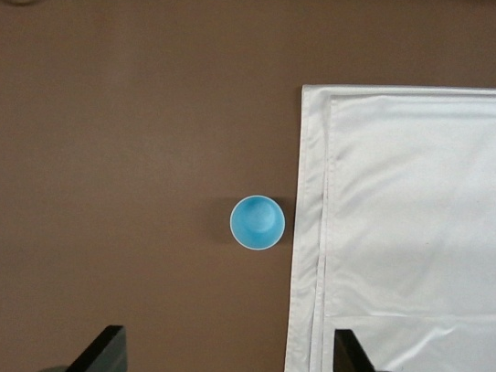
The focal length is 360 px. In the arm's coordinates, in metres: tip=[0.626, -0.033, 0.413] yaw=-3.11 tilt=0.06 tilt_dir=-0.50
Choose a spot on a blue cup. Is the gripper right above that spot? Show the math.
Blue cup: at (257, 218)
Going straight down, the gripper lands at: (260, 237)
Gap right in the picture ≈ -0.005 m
Gap up in the picture ≈ 0.028 m
Picture right, in the arm's axes = (cos(yaw), sin(yaw)) = (cos(-3.11), sin(-3.11)) = (-1.000, -0.032)
Picture up, in the arm's axes = (-sin(yaw), cos(yaw)) = (0.032, -1.000)
Move = gap right × picture right + gap up × picture up = -0.005 × (-1.000, -0.032) + 0.028 × (0.032, -1.000) = (0.006, -0.028) m
Goal = tip + move = (0.626, -0.033) + (0.006, -0.028) = (0.632, -0.061) m
Length of the move = √(0.006² + (-0.028)²) = 0.029 m
Lined up (within 0.02 m)? 0.029 ≥ 0.02, so no
